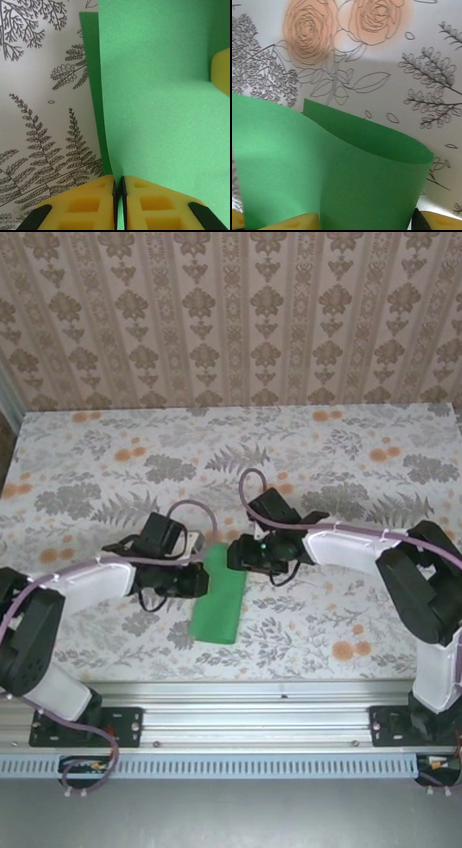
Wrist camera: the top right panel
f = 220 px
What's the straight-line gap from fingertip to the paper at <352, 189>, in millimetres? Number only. 16
